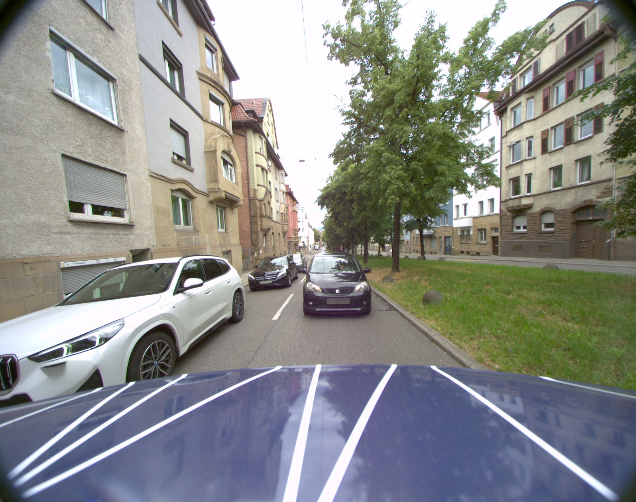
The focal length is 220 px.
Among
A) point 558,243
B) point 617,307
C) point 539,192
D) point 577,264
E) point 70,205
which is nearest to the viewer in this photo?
point 617,307

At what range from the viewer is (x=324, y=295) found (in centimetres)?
514

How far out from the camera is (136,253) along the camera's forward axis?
8.03 metres

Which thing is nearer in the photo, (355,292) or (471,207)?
(355,292)

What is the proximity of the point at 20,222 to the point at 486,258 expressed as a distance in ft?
96.0

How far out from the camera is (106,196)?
698 cm

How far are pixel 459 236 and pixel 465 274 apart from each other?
24358mm

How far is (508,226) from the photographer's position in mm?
22308

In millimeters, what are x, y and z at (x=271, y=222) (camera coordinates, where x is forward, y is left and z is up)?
(25452, 5391, 3515)

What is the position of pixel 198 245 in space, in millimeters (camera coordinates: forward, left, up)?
(11798, 6363, 392)

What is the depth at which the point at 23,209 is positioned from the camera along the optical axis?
4.98 metres

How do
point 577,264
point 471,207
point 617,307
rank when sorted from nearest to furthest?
point 617,307, point 577,264, point 471,207

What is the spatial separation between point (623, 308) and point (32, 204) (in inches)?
490

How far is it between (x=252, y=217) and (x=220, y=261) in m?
9.23

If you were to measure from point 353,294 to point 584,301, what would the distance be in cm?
471

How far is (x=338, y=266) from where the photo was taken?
6942 millimetres

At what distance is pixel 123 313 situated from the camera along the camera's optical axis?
273 centimetres

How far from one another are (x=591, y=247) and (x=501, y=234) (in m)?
7.62

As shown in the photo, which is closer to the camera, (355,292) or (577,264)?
(355,292)

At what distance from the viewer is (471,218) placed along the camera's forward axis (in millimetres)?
27312

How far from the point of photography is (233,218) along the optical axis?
648 inches

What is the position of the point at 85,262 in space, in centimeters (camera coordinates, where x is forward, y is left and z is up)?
(612, 642, -23)

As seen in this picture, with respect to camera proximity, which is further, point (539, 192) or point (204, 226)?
point (539, 192)
